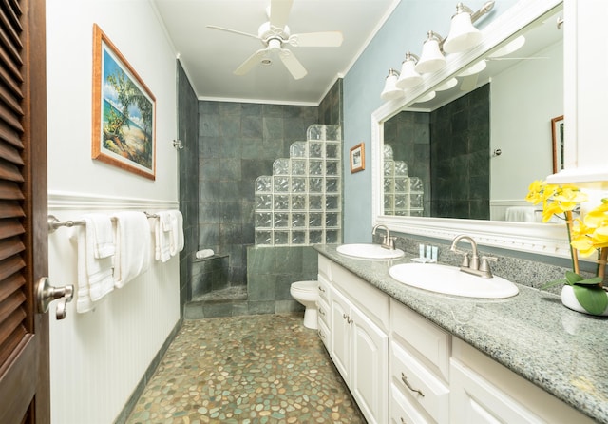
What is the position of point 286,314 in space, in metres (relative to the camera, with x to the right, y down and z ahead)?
(-0.18, 1.04, 2.65)

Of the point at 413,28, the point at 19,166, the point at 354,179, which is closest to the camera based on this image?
the point at 19,166

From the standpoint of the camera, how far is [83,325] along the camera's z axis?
1018mm

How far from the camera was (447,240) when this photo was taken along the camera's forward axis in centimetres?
136

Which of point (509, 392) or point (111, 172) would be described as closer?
point (509, 392)

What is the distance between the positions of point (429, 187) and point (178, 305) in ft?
7.36

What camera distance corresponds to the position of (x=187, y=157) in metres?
2.72

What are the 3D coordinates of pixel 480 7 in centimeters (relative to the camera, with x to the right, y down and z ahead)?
(77, -89, 113)

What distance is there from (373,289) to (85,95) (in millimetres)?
1449

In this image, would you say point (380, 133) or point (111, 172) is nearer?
point (111, 172)

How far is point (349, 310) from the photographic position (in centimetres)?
139

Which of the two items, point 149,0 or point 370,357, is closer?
point 370,357

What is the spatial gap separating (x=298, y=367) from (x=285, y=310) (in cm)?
89

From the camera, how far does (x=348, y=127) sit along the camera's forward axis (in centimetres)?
260

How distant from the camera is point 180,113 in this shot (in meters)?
2.44

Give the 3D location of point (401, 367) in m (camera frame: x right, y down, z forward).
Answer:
(0.34, 0.55, 0.91)

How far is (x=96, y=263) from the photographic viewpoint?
0.98 m

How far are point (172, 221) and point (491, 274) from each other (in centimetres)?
185

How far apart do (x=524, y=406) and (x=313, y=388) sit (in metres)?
1.34

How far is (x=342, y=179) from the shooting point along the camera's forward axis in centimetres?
270

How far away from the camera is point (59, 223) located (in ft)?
2.87

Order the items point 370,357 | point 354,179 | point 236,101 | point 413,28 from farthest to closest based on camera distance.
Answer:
point 236,101 > point 354,179 > point 413,28 > point 370,357

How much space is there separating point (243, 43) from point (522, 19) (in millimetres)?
1940
